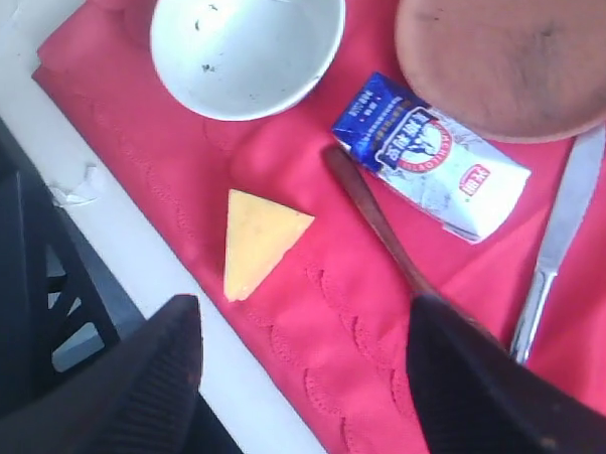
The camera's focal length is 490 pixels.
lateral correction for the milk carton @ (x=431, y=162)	Right by 6.9 cm
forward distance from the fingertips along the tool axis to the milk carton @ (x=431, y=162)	15.5 cm
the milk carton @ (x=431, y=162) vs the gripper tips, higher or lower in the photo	Higher
